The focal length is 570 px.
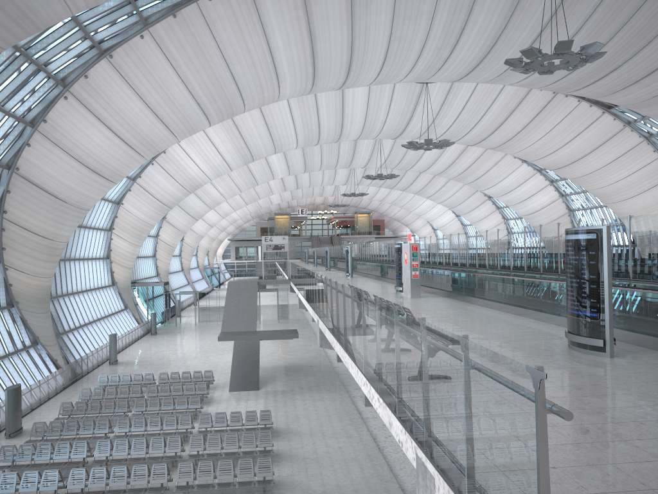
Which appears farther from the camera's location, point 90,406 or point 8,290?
point 8,290

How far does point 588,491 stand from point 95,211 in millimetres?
40591

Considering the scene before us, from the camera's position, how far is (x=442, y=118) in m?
47.7

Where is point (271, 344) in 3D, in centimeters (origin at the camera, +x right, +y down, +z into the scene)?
(-413, 700, 4095)

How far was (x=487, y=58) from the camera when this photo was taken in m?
31.5

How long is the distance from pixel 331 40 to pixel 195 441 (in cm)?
1943

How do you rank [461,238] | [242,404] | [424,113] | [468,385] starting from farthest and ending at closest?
[424,113], [242,404], [461,238], [468,385]

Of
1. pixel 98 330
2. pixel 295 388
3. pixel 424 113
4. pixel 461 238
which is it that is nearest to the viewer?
pixel 461 238

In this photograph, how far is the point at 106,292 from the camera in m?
44.4

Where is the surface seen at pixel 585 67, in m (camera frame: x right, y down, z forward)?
(14.45, -10.11, 32.07)

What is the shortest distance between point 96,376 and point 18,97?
1577 centimetres

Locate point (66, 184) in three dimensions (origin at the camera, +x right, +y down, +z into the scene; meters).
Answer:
(-12.97, -3.06, 28.16)

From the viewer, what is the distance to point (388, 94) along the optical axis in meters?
44.5

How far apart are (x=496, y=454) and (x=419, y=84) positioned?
43253mm

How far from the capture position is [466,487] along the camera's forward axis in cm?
354

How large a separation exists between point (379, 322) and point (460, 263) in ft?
54.6

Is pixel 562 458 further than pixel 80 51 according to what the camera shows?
No

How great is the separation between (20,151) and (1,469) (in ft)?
47.1

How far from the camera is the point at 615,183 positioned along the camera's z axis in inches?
2022

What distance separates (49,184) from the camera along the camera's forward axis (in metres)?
27.5

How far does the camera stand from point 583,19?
28336 millimetres

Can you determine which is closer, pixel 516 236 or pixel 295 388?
pixel 516 236

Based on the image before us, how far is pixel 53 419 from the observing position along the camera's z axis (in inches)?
918
